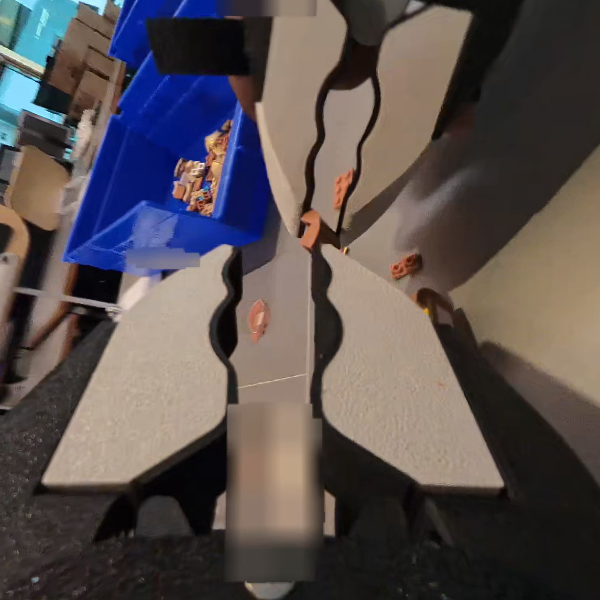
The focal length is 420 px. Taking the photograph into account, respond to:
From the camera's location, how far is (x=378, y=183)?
6.39 inches

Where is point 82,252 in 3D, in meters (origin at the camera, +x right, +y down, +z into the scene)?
(-0.231, -0.051, 0.429)

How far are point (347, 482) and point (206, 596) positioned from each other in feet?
0.099

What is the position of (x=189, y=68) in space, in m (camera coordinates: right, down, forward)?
(-0.050, -0.104, 0.182)

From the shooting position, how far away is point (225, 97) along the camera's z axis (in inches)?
18.10

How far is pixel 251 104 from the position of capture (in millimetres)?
204

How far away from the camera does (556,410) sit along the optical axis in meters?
0.158

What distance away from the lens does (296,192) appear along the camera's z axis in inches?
6.60

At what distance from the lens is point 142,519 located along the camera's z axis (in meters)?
0.057

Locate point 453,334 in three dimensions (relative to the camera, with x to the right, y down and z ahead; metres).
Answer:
(0.032, 0.007, 0.093)

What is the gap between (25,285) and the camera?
219.3 centimetres

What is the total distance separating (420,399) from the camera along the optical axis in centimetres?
7.8

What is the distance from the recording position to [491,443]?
7.1cm
